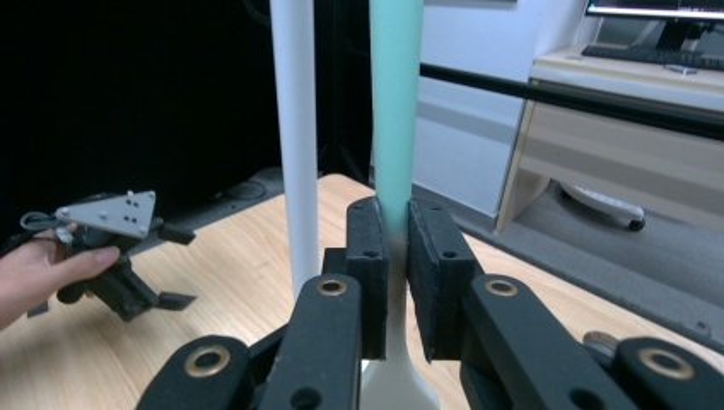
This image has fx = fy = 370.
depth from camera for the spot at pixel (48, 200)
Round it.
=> Roughly 1.2 metres
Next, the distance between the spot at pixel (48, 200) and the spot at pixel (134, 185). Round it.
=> Roughly 0.3 metres
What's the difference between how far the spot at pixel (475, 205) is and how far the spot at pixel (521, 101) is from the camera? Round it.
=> Roughly 0.3 metres
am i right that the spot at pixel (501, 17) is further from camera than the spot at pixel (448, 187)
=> Nope
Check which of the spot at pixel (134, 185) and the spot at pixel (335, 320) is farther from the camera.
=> The spot at pixel (134, 185)
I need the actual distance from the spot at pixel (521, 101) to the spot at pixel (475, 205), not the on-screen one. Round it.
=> Roughly 0.5 metres
